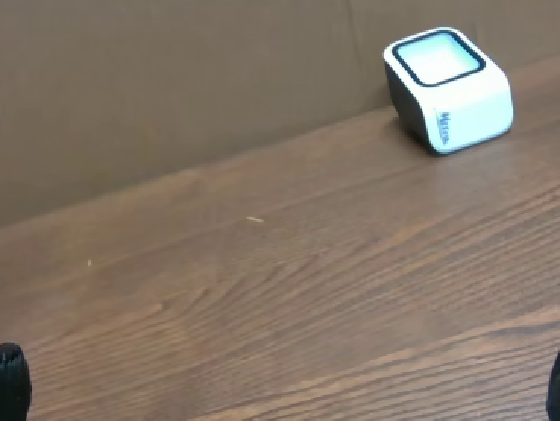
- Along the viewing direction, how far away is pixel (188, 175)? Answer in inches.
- 24.1 inches
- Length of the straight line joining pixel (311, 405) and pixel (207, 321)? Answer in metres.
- 0.117 metres
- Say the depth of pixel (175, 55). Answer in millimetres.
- 582 millimetres
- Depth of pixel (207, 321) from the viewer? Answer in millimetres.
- 377 millimetres
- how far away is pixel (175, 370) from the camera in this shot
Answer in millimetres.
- 345 millimetres
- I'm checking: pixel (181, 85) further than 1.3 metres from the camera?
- No
